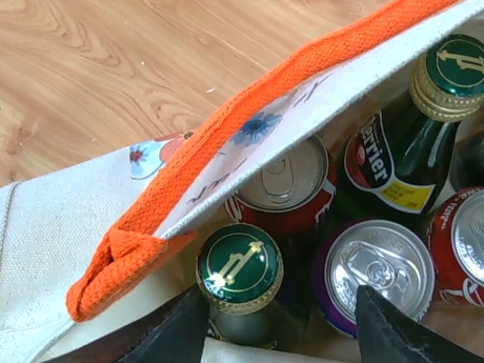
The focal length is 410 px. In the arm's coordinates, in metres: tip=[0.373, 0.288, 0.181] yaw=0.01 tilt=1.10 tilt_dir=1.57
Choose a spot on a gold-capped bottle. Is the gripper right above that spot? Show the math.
Gold-capped bottle: at (239, 268)
Spot straight below the gripper: (281, 295)
Gap right in the image ~ -0.013 m
Gap up in the image ~ 0.007 m
Image right, in the arm's axes = (cos(yaw), sin(yaw)) = (cos(0.01), sin(0.01)) = (1.000, 0.010)
Image up, in the arm's axes = (-sin(yaw), cos(yaw)) = (-0.010, 1.000)
Move = gap right * image right + gap up * image up = -0.013 * (1.000, 0.010) + 0.007 * (-0.010, 1.000) = (-0.013, 0.007) m
Goal = tip + move = (0.373, 0.288) + (-0.013, 0.007) = (0.360, 0.295) m
Distance to move = sqrt((-0.013)**2 + 0.007**2) = 0.015 m
Lined up (within 0.02 m)? 0.015 < 0.02, so yes
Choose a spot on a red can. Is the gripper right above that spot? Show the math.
Red can: at (278, 181)
Spot straight below the gripper: (281, 295)
Gap right in the image ~ -0.003 m
Gap up in the image ~ 0.062 m
Image right, in the arm's axes = (cos(yaw), sin(yaw)) = (cos(0.01), sin(0.01)) = (1.000, 0.010)
Image up, in the arm's axes = (-sin(yaw), cos(yaw)) = (-0.010, 1.000)
Move = gap right * image right + gap up * image up = -0.003 * (1.000, 0.010) + 0.062 * (-0.010, 1.000) = (-0.004, 0.062) m
Goal = tip + move = (0.373, 0.288) + (-0.004, 0.062) = (0.369, 0.350) m
Distance to move = sqrt((-0.004)**2 + 0.062**2) = 0.062 m
Lined up (within 0.02 m)? 0.062 >= 0.02, so no
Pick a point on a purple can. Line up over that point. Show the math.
Purple can: at (378, 267)
Spot straight below the gripper: (281, 295)
Gap right in the image ~ 0.047 m
Gap up in the image ~ 0.020 m
Image right, in the arm's axes = (cos(yaw), sin(yaw)) = (cos(0.01), sin(0.01)) = (1.000, 0.010)
Image up, in the arm's axes = (-sin(yaw), cos(yaw)) = (-0.010, 1.000)
Move = gap right * image right + gap up * image up = 0.047 * (1.000, 0.010) + 0.020 * (-0.010, 1.000) = (0.047, 0.020) m
Goal = tip + move = (0.373, 0.288) + (0.047, 0.020) = (0.420, 0.308) m
Distance to move = sqrt(0.047**2 + 0.020**2) = 0.051 m
Already lined up (within 0.02 m)? 0.051 >= 0.02, so no
